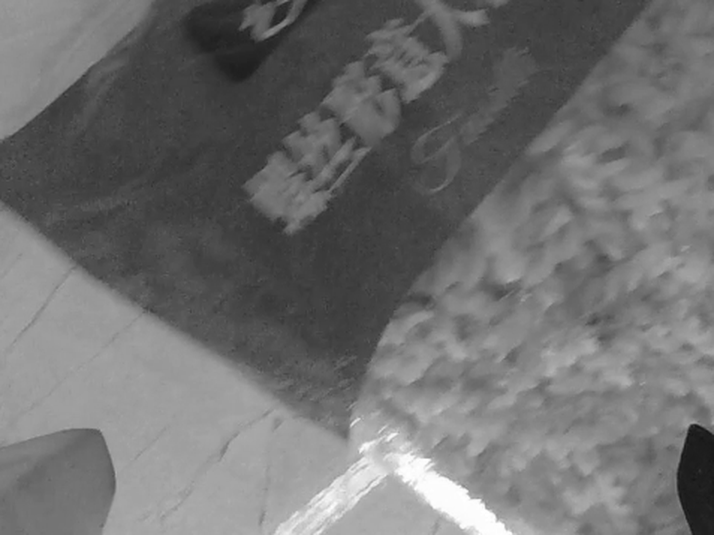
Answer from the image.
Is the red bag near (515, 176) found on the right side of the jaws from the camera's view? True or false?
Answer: true
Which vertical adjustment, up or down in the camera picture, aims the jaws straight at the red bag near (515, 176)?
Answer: up
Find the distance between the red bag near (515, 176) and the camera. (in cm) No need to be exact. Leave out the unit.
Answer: 12
